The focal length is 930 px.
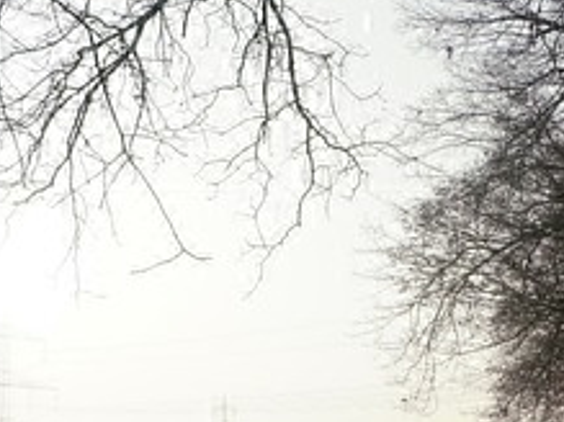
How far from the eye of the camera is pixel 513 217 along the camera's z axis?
825 centimetres

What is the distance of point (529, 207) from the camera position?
6993mm

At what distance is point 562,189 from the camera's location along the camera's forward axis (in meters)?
6.84

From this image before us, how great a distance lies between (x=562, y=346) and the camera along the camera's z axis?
6.83m

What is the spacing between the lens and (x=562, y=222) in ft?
20.9
